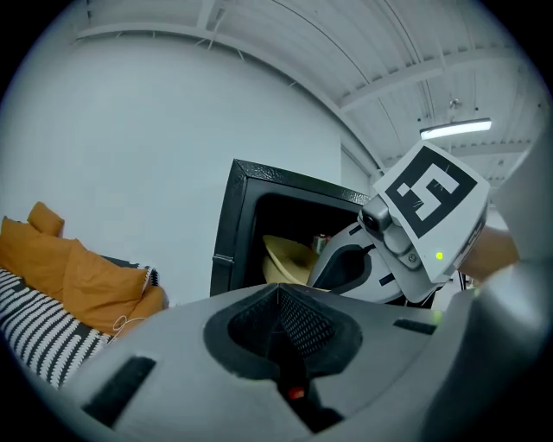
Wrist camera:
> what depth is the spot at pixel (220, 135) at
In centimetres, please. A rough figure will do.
About 77 cm.
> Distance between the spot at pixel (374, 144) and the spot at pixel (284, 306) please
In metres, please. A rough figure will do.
About 2.95 m.
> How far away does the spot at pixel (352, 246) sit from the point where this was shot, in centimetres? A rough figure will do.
About 13 cm.
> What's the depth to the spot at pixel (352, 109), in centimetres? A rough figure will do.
About 134 cm.
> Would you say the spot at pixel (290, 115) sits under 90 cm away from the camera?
No.
